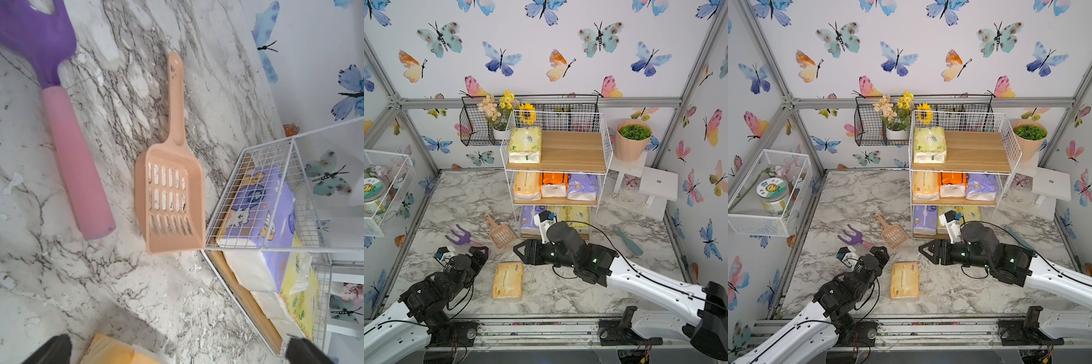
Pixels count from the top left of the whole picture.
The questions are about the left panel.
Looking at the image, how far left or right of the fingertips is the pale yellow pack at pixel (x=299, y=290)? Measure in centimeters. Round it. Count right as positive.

18

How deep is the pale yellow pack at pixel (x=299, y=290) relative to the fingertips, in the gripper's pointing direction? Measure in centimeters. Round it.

20

